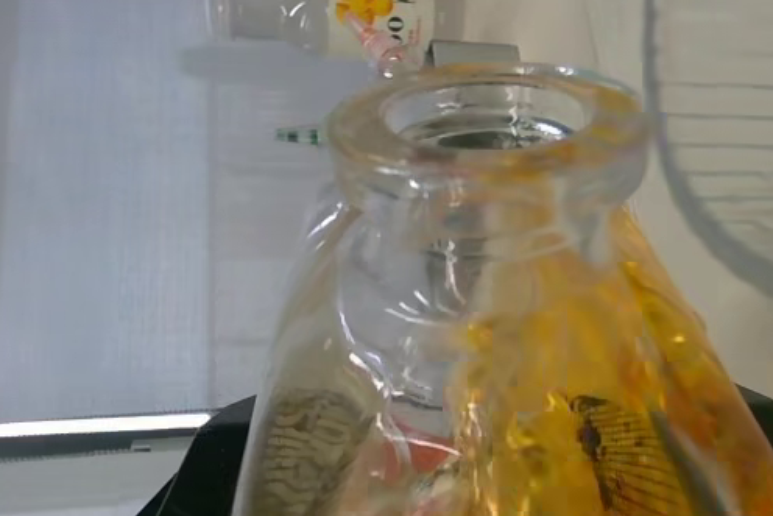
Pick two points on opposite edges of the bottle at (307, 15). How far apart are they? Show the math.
Real size ~ 18.8 cm
Edge pixels: (211, 15), (460, 15)
Apparent size = 460 - 211 = 249 px
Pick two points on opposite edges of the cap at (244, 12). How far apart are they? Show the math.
Real size ~ 5.7 cm
Edge pixels: (208, 12), (281, 12)
Apparent size = 281 - 208 = 73 px
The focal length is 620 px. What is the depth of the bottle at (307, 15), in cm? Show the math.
Distance = focal length * real size / apparent size = 620 * 18.8 / 249 = 46.8 cm
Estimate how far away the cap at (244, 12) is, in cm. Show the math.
Distance = focal length * real size / apparent size = 620 * 5.7 / 73 = 48.4 cm
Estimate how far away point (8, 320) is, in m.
0.649
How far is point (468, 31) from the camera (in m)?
0.457
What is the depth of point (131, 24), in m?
0.674
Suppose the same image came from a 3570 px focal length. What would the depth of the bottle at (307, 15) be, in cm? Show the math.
Distance = focal length * real size / apparent size = 3570 * 18.8 / 249 = 269.5 cm
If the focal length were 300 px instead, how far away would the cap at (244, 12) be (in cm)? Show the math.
Distance = focal length * real size / apparent size = 300 * 5.7 / 73 = 23.4 cm
